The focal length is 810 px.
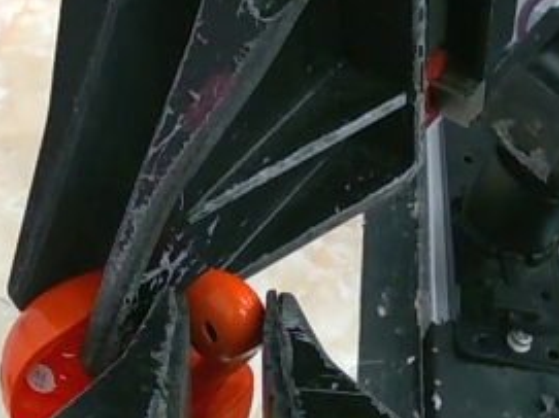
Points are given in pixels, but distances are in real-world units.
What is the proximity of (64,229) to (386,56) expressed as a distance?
68 mm

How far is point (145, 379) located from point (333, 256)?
0.380 m

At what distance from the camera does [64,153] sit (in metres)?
0.143

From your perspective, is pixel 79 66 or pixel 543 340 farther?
pixel 543 340

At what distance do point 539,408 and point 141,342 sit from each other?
1.205 feet

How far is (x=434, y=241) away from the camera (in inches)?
19.67

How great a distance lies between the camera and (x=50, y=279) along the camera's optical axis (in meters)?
0.155

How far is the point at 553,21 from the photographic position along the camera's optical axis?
1.311ft

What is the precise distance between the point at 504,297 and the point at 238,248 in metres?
0.343

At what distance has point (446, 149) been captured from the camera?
0.546m

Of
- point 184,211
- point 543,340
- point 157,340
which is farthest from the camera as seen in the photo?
point 543,340

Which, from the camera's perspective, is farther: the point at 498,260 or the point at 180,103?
the point at 498,260

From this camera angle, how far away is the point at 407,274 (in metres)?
0.499

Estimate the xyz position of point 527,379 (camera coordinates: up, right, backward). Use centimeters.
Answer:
(-9.3, 13.4, -44.6)

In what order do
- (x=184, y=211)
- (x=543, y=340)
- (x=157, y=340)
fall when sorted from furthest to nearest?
(x=543, y=340), (x=184, y=211), (x=157, y=340)

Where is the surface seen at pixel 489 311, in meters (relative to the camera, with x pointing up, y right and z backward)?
(-0.058, 0.118, -0.463)

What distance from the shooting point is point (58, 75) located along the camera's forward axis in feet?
0.468

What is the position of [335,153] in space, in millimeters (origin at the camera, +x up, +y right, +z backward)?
(11, 11, -163)

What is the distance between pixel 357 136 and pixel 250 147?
26 mm

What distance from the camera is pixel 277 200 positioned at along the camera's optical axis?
0.160 m

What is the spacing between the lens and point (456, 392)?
1.422 feet

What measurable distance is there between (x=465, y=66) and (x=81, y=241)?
0.271 ft
